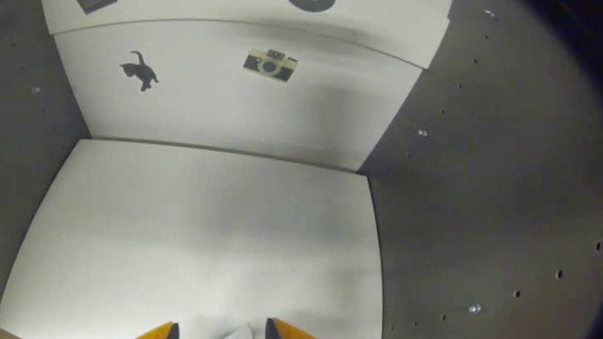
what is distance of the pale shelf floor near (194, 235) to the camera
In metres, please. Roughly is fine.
0.21 m
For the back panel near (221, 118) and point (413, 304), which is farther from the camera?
the back panel near (221, 118)
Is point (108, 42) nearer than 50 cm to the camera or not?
yep
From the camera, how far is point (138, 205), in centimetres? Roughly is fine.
21 cm
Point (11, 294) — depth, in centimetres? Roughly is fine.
11 cm
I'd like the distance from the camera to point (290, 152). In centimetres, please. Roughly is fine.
31 cm
